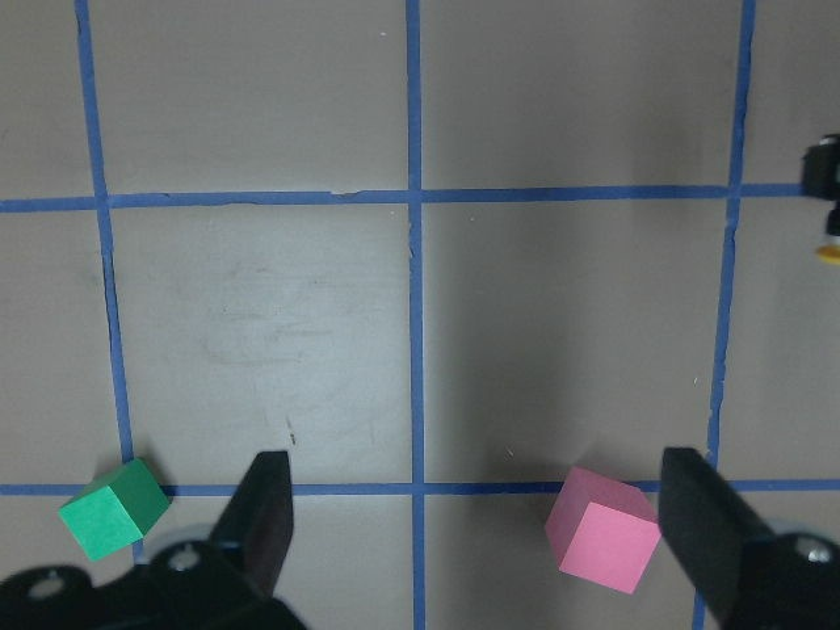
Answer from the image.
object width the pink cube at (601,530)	81 mm
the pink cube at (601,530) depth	438 mm
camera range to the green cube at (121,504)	452 mm
